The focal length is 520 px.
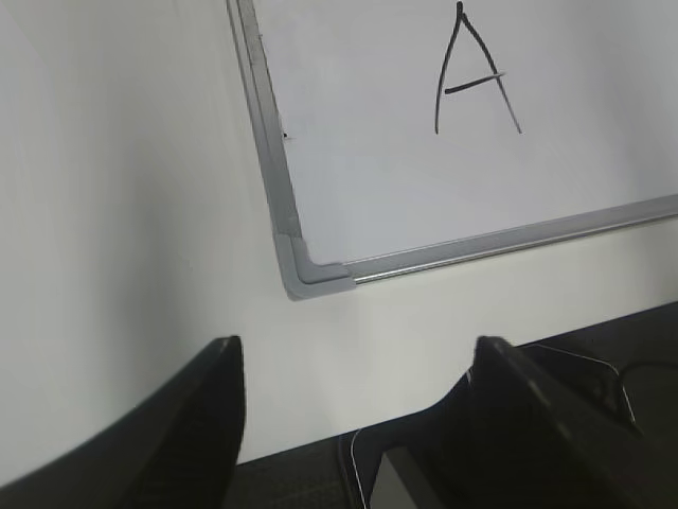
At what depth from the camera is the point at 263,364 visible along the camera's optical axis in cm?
34.4

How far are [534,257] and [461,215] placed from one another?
2.35 inches

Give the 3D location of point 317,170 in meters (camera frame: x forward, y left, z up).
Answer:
(0.361, 0.015, 0.046)

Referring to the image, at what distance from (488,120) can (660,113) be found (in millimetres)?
128

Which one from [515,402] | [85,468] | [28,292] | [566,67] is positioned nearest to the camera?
[85,468]

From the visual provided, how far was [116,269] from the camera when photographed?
0.346 meters

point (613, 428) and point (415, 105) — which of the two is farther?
point (415, 105)

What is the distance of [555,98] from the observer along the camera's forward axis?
38.1 centimetres

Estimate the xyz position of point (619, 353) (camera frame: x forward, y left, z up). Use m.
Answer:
(0.386, -0.206, -0.086)

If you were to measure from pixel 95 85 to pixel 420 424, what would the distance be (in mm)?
329

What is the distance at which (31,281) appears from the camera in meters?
0.341

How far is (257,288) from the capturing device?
0.351 m

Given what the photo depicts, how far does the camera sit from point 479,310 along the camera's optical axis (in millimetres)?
360

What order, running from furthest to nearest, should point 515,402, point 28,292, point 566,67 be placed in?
1. point 566,67
2. point 28,292
3. point 515,402

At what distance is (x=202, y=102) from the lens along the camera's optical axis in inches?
14.42

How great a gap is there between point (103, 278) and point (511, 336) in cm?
27.6

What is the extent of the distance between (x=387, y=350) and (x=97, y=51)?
11.31 inches

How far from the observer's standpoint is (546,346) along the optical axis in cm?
36.0

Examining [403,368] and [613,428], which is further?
[403,368]

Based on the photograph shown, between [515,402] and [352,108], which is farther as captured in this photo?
[352,108]

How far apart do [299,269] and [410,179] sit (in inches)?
3.94

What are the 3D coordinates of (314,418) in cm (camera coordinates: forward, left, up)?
(34.1, 1.6, -11.8)

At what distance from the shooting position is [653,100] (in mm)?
386
